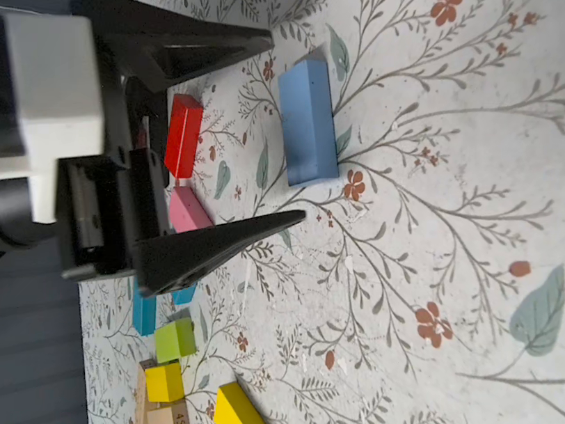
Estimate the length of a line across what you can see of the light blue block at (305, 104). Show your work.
Actual size: about 6.1 cm
Edge pixels: (301, 61), (313, 181)
Size in pixels = sqrt((313 - 301)^2 + (181 - 61)^2) = 121 px
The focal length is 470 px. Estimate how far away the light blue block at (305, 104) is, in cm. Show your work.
Distance = focal length * actual size / size in pixels = 470 * 6.1 / 121 = 23.7 cm
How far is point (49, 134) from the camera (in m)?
0.129
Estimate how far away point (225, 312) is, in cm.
36.7
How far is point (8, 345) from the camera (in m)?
0.750
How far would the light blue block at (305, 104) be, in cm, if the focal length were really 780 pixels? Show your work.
Distance = focal length * actual size / size in pixels = 780 * 6.1 / 121 = 39.3 cm
